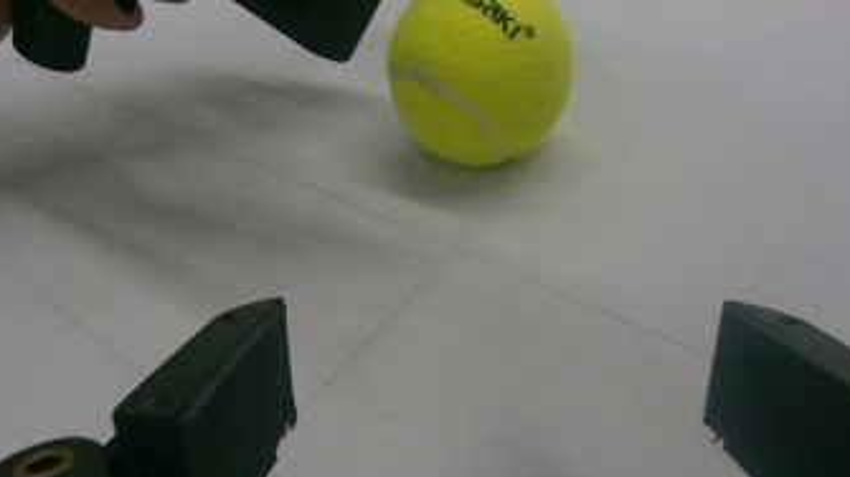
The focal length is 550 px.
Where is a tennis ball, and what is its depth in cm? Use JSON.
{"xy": [480, 52], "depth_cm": 17.2}
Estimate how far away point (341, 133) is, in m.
0.243
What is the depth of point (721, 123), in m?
0.230
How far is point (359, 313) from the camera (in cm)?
17.4
